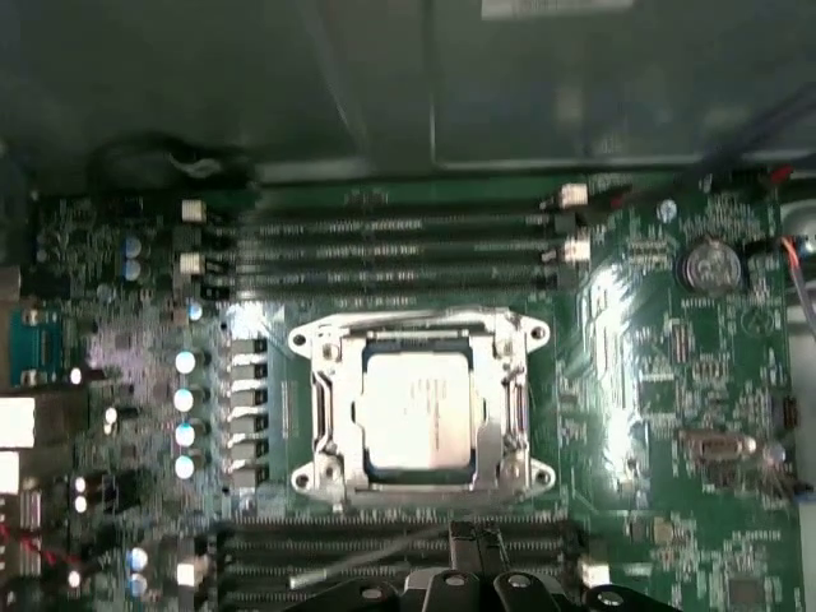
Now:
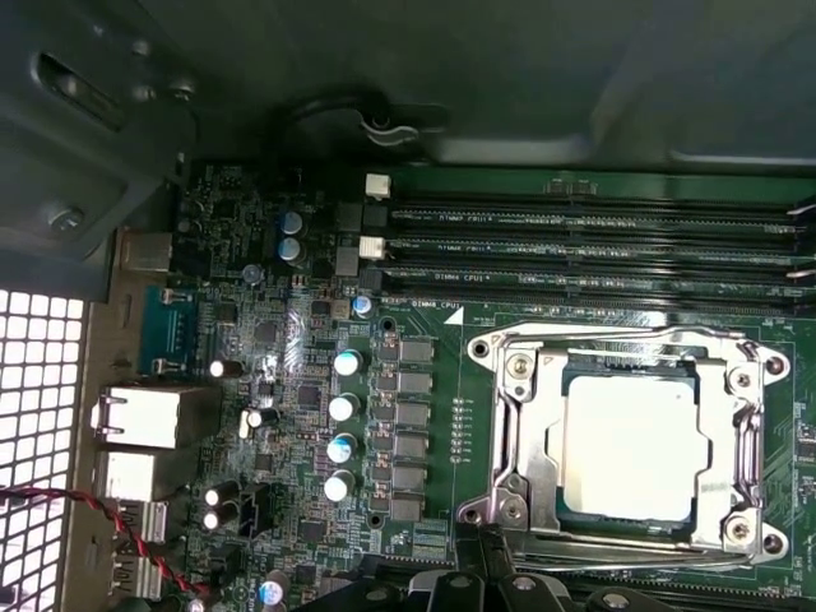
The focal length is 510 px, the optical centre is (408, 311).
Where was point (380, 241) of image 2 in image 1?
[197, 258]
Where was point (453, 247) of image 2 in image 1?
[272, 256]
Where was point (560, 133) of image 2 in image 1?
[338, 155]
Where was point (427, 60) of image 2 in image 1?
[187, 114]
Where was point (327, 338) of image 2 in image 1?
[173, 342]
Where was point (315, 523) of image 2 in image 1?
[175, 498]
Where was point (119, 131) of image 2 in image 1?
out of view
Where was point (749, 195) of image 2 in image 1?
[510, 193]
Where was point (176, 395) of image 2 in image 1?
[32, 401]
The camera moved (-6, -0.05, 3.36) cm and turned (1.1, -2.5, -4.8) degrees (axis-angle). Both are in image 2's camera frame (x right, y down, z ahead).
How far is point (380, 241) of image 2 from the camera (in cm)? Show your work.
In image 1: (197, 258)
Lens distortion: small
Without the rotation = (197, 258) rotated by (-1.1, 2.5, 4.8) degrees = (228, 252)
Parallax in x = 228 - 380 = -152 px
Pixels from centre = 228 - 408 = -180 px
Depth = (focal length × move right - pixels from centre × move ahead) / parallax = (510 × (-6) - (-180) × 3.36) / (-152) = (-3060 - (-604.8)) / (-152) = -2455.2 / (-152) = 16.2 cm
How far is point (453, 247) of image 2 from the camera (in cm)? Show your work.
In image 1: (272, 256)
Lens distortion: small
Without the rotation = (272, 256) rotated by (-1.1, 2.5, 4.8) degrees = (300, 256)
Parallax in x = 300 - 453 = -153 px
Pixels from centre = 300 - 408 = -108 px
Depth = (focal length × move right - pixels from centre × move ahead) / parallax = (510 × (-6) - (-108) × 3.36) / (-153) = (-3060 - (-362.88)) / (-153) = -2697.12 / (-153) = 17.6 cm
